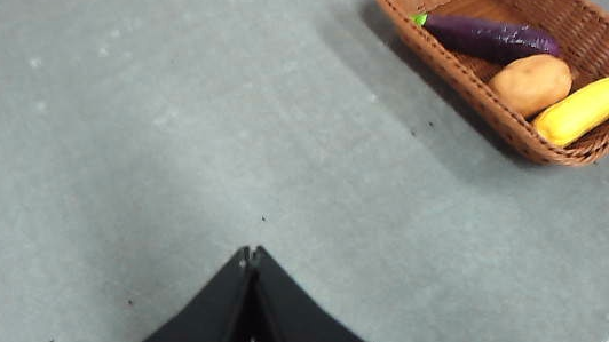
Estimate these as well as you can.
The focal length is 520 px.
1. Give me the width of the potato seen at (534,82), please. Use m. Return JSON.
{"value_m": 0.076}
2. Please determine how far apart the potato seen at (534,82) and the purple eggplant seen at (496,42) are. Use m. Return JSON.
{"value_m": 0.081}
